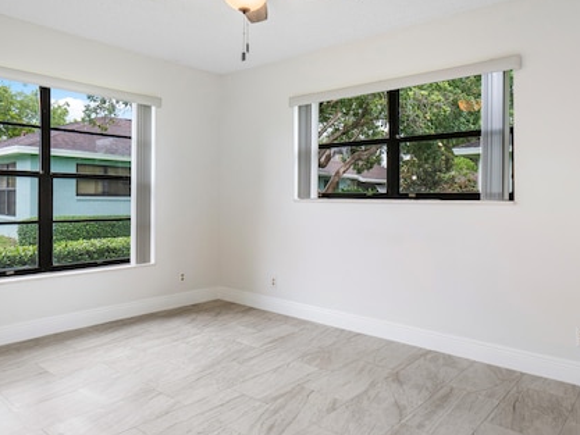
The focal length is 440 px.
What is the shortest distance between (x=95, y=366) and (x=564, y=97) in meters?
3.76

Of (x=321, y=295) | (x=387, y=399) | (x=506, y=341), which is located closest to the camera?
(x=387, y=399)

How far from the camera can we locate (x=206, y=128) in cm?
512

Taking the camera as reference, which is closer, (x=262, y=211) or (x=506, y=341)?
(x=506, y=341)

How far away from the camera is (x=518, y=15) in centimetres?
323

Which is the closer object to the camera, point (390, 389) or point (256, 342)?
point (390, 389)

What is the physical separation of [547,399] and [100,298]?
3679 millimetres

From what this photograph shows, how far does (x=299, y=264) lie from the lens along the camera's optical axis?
4.57 metres

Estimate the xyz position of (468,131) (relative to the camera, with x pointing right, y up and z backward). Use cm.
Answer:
(140, 68, -355)

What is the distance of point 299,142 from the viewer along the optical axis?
4.57 meters

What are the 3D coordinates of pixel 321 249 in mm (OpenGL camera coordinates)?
(309, -312, -4386)

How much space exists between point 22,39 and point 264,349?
324 centimetres

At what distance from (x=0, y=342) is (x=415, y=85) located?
13.1 feet

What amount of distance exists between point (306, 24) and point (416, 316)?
259 centimetres

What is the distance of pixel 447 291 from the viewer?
3.60 metres

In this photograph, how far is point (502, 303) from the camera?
3335 millimetres

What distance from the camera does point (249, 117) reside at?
498cm

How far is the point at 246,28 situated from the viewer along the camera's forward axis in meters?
3.75

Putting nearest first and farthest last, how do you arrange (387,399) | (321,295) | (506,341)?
1. (387,399)
2. (506,341)
3. (321,295)

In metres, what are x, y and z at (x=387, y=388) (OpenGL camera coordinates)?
(0.63, -1.12, -2.95)

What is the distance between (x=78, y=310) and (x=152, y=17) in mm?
2650

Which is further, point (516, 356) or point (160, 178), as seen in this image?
point (160, 178)

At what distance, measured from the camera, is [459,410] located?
267 centimetres
